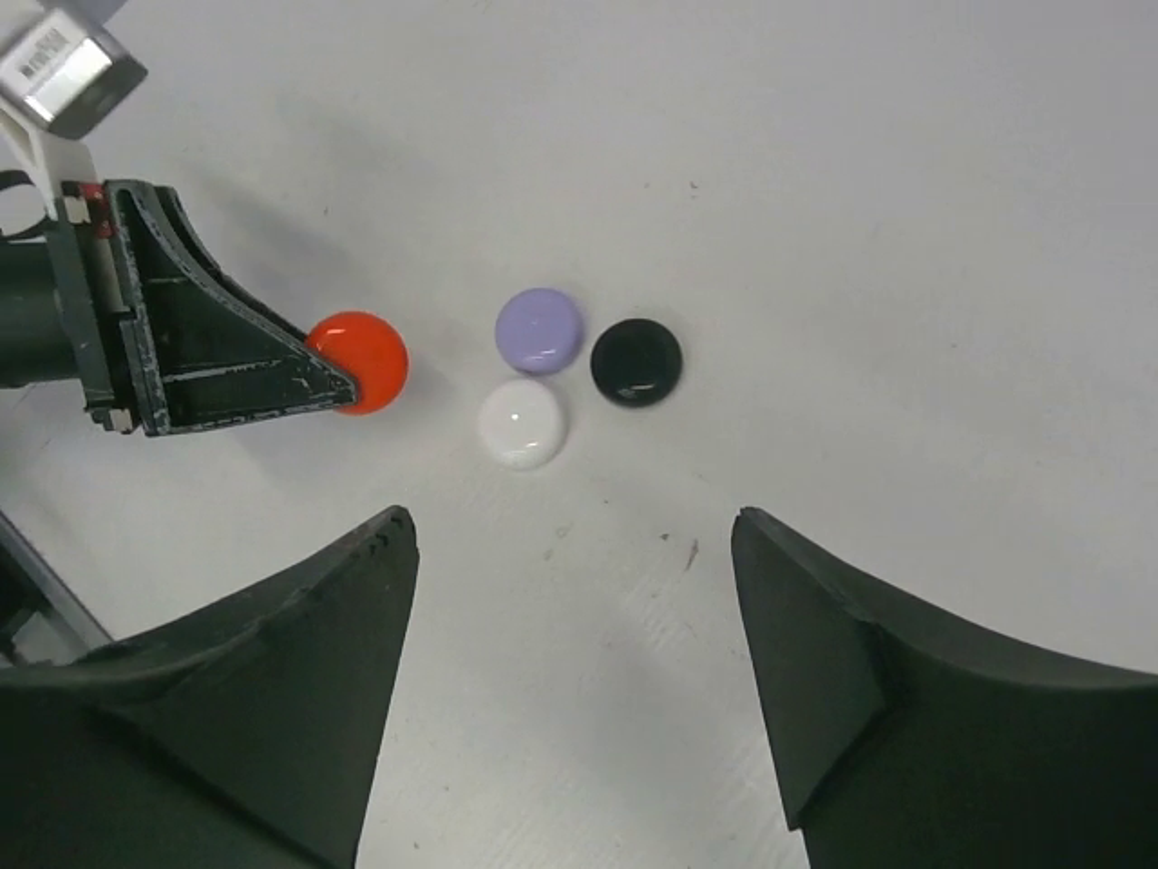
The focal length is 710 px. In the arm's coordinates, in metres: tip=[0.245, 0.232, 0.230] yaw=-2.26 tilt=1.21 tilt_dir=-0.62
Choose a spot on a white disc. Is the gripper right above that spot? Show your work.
White disc: pixel (520, 417)
Where the gripper would land: (654, 609)
Offset right in the image ~ -0.067 m
Offset up in the image ~ 0.098 m
Image right, in the arm's axes = (cos(yaw), sin(yaw)) = (cos(-2.26), sin(-2.26)) = (-0.636, -0.772)
Image up, in the arm's axes = (-sin(yaw), cos(yaw)) = (0.772, -0.636)
Move = offset right * image right + offset up * image up = -0.067 * (-0.636, -0.772) + 0.098 * (0.772, -0.636) = (0.118, -0.011) m
New position = tip + move = (0.245, 0.232) + (0.118, -0.011) = (0.363, 0.221) m
Length of the move = sqrt(0.118**2 + (-0.011)**2) = 0.119 m
Lined up (within 0.02 m)? 0.119 >= 0.02, so no
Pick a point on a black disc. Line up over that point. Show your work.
Black disc: pixel (637, 357)
Where the gripper would land: (654, 609)
Offset right in the image ~ -0.003 m
Offset up in the image ~ 0.127 m
Image right, in the arm's axes = (cos(yaw), sin(yaw)) = (cos(-2.26), sin(-2.26)) = (-0.636, -0.772)
Image up, in the arm's axes = (-sin(yaw), cos(yaw)) = (0.772, -0.636)
Move = offset right * image right + offset up * image up = -0.003 * (-0.636, -0.772) + 0.127 * (0.772, -0.636) = (0.100, -0.078) m
New position = tip + move = (0.245, 0.232) + (0.100, -0.078) = (0.345, 0.154) m
Length of the move = sqrt(0.100**2 + (-0.078)**2) = 0.127 m
Lined up before moving (within 0.02 m)? 0.127 >= 0.02, so no
